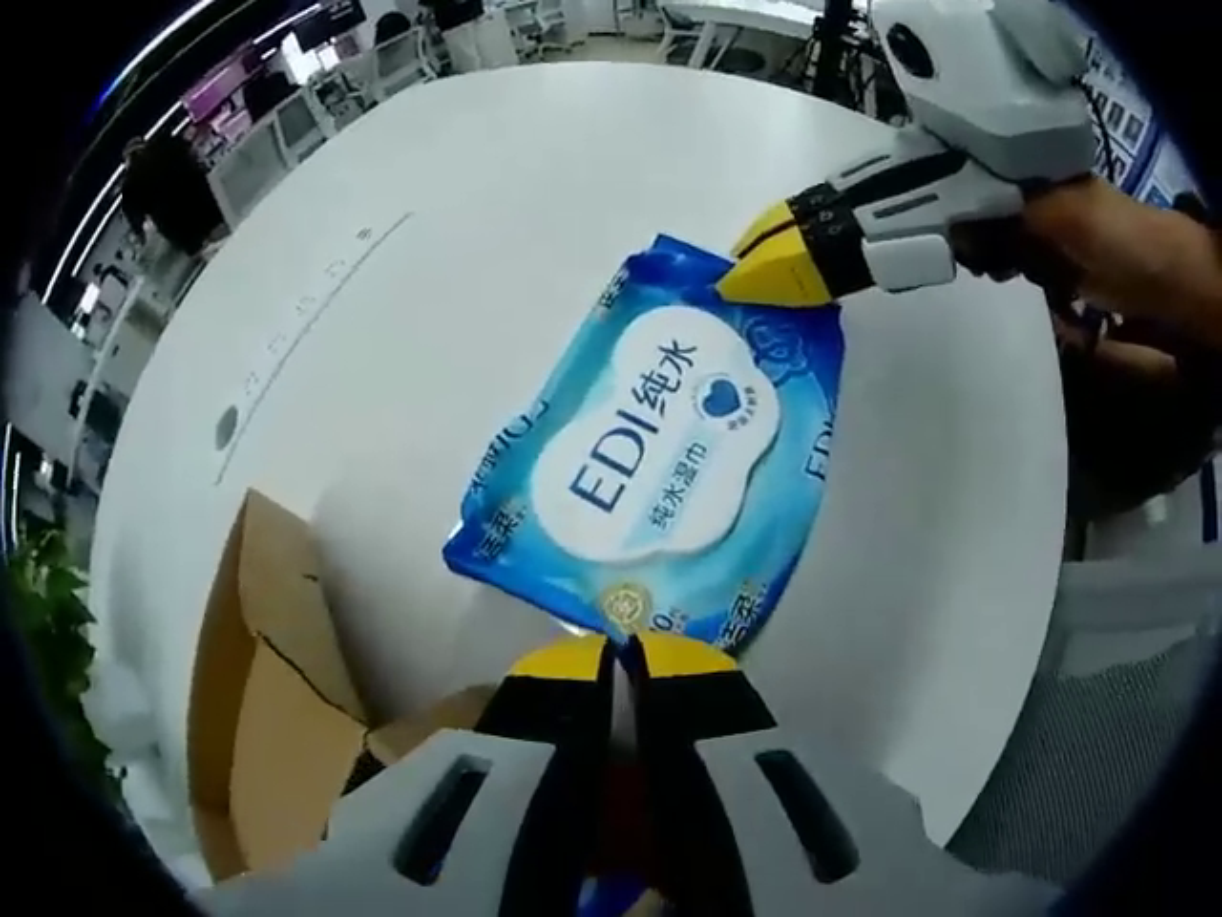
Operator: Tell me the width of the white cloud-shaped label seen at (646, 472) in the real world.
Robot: 67mm.
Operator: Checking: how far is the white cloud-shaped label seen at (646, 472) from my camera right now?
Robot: 140mm.
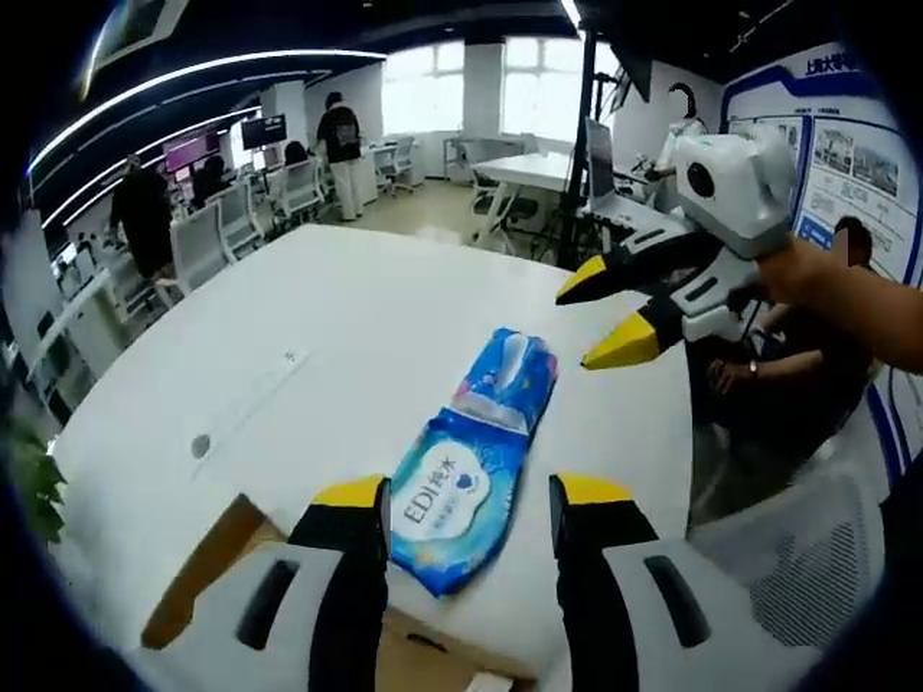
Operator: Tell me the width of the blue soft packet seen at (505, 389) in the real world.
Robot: 100mm.
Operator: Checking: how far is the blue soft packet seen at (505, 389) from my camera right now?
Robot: 324mm.
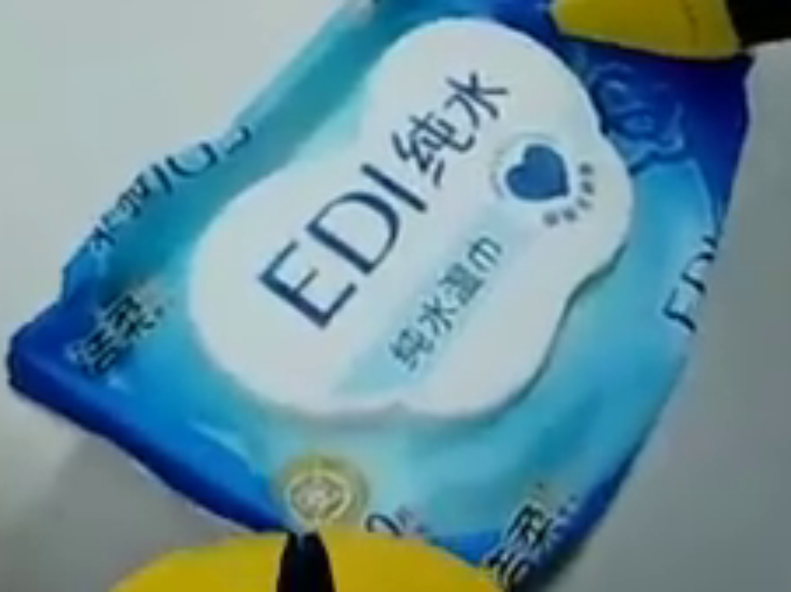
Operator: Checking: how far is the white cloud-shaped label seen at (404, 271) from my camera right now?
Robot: 153mm.
